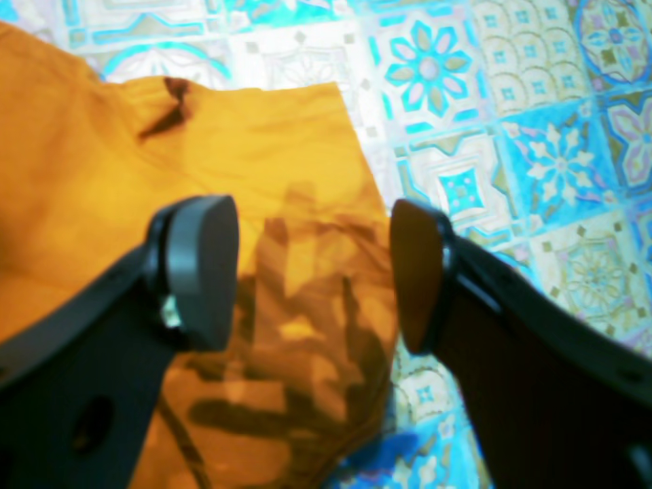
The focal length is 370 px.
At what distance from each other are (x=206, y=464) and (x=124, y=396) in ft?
0.49

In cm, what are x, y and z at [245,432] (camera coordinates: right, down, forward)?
(-4.4, 10.3, 20.1)

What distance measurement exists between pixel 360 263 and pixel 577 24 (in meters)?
0.28

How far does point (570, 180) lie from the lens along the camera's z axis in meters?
0.29

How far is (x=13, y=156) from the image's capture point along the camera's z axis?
0.614 ft

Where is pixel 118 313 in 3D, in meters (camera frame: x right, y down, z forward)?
(-0.040, 0.013, 0.070)

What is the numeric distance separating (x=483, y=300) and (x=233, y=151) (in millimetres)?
178

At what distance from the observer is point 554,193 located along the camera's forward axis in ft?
0.95

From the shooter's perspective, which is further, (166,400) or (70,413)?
(166,400)

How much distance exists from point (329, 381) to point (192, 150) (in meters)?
0.15

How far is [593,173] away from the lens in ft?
0.99

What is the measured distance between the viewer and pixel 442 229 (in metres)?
0.09

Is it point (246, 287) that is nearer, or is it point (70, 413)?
point (70, 413)

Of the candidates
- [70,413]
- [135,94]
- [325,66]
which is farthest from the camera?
[325,66]

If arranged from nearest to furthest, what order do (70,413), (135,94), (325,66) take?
(70,413) < (135,94) < (325,66)

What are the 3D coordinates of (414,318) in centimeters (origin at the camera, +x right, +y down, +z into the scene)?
(2.3, 2.0, 10.0)

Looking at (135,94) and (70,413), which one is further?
(135,94)

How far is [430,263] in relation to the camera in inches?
3.63

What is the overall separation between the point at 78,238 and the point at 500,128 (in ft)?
0.95

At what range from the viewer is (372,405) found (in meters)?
0.22

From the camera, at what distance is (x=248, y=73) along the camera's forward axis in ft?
0.76

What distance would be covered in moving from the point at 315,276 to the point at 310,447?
0.317 ft

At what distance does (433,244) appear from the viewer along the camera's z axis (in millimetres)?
90
